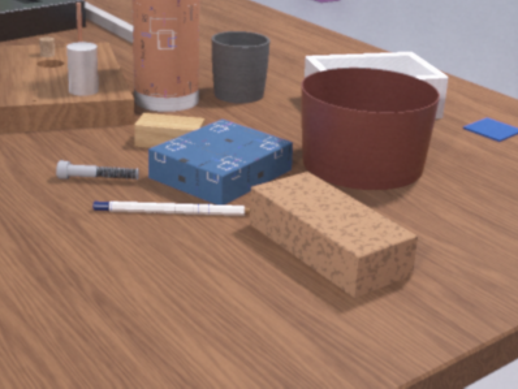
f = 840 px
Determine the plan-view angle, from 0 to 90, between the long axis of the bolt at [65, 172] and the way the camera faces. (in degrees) 88°
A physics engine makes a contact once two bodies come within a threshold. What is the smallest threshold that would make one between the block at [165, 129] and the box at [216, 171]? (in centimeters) 0.7 centimetres
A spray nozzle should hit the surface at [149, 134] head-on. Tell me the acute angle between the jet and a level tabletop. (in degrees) 0°
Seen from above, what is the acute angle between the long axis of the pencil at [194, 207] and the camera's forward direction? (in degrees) 89°
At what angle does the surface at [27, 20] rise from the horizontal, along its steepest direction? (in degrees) 90°
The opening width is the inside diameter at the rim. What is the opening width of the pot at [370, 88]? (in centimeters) 12.3 centimetres
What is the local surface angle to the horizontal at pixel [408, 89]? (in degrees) 86°
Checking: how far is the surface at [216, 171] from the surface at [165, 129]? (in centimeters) 11.9 centimetres
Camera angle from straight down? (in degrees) 64°
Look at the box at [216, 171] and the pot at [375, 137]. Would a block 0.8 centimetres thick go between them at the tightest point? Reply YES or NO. YES
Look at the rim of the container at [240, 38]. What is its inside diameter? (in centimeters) 5.8 centimetres
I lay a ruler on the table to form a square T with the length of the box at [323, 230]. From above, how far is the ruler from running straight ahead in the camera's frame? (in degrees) 55°
